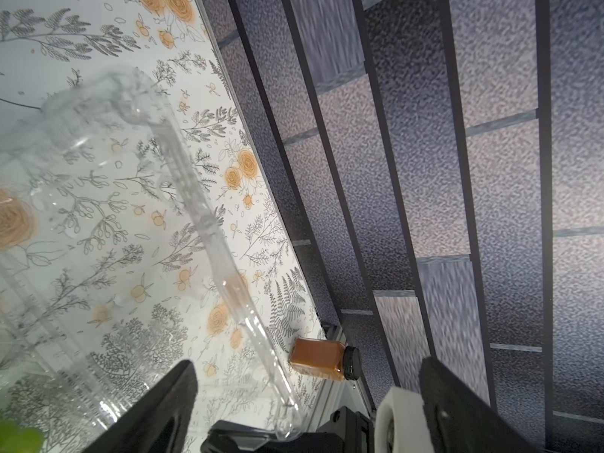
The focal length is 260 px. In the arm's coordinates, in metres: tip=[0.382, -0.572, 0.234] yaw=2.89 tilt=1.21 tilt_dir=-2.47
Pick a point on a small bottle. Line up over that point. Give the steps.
Small bottle: pixel (324, 359)
Going straight down, the gripper lands at: (79, 350)
Gap right in the image ≈ 0.288 m
Gap up in the image ≈ -0.025 m
Image right, in the arm's axes = (cos(yaw), sin(yaw)) = (cos(2.89), sin(2.89)) = (-0.969, 0.249)
Image up, in the arm's axes = (-sin(yaw), cos(yaw)) = (-0.249, -0.969)
Move = gap right × image right + gap up × image up = 0.288 × (-0.969, 0.249) + (-0.025) × (-0.249, -0.969) = (-0.273, 0.096) m
New position = tip + move = (0.382, -0.572) + (-0.273, 0.096) = (0.109, -0.476) m
Length of the move = √((-0.273)² + 0.096²) = 0.289 m
Already lined up (within 0.02 m)? 0.289 ≥ 0.02, so no
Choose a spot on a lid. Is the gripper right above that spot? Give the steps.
Lid: pixel (352, 357)
Going straight down, the gripper lands at: (79, 350)
Gap right in the image ≈ 0.293 m
Gap up in the image ≈ -0.021 m
Image right, in the arm's axes = (cos(yaw), sin(yaw)) = (cos(2.89), sin(2.89)) = (-0.969, 0.249)
Image up, in the arm's axes = (-sin(yaw), cos(yaw)) = (-0.249, -0.969)
Move = gap right × image right + gap up × image up = 0.293 × (-0.969, 0.249) + (-0.021) × (-0.249, -0.969) = (-0.279, 0.093) m
New position = tip + move = (0.382, -0.572) + (-0.279, 0.093) = (0.103, -0.479) m
Length of the move = √((-0.279)² + 0.093²) = 0.294 m
Lined up (within 0.02 m)? 0.294 ≥ 0.02, so no
